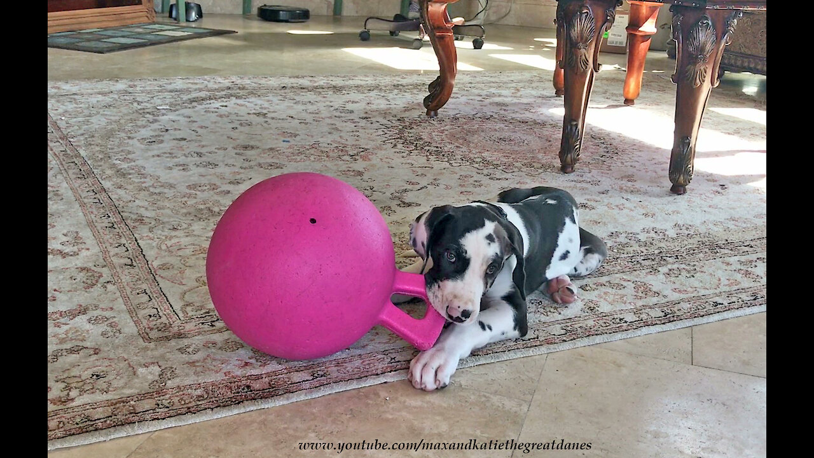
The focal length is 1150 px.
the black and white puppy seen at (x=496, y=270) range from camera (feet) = 6
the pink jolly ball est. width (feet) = 1
